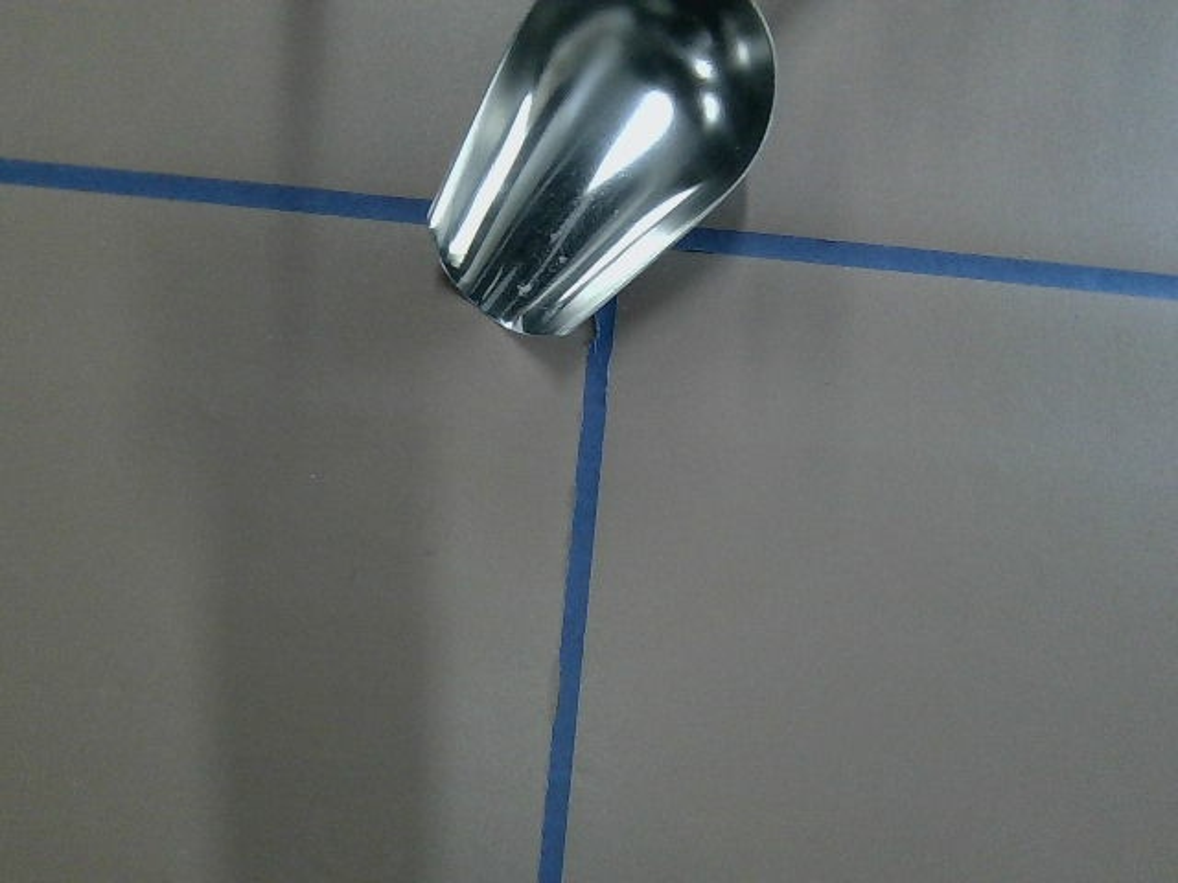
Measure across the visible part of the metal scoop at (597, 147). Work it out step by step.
Actual size ≈ 9.5 cm
Endpoints: (486, 92), (714, 206)
Size in pixels = √((714 - 486)² + (206 - 92)²) = 255 px
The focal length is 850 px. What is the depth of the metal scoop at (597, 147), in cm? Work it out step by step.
Distance from the camera = focal length · actual size / size in pixels = 850 · 9.5 / 255 = 31.7 cm
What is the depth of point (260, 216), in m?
0.34
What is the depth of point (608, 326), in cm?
35.2
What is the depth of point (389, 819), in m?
0.36
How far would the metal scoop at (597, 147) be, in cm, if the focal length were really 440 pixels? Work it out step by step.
Distance from the camera = focal length · actual size / size in pixels = 440 · 9.5 / 255 = 16.4 cm
